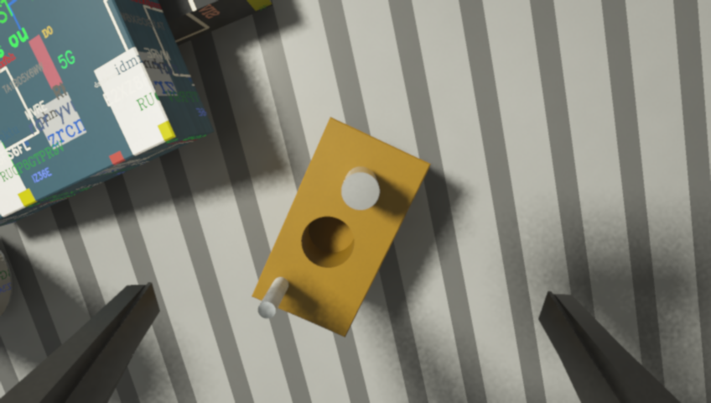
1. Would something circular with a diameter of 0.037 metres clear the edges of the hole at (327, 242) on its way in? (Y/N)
N.
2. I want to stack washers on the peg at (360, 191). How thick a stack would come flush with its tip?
0.021 metres.
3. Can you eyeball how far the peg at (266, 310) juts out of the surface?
0.020 metres.
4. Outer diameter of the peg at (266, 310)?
0.005 metres.
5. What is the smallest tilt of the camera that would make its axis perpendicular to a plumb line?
80 degrees.
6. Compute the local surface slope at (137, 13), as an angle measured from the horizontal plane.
75 degrees.
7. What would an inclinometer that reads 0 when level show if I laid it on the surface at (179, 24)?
90 degrees.
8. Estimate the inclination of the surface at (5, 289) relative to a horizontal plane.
90 degrees.
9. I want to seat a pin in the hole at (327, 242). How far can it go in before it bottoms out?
0.018 metres.
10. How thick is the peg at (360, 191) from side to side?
0.011 metres.
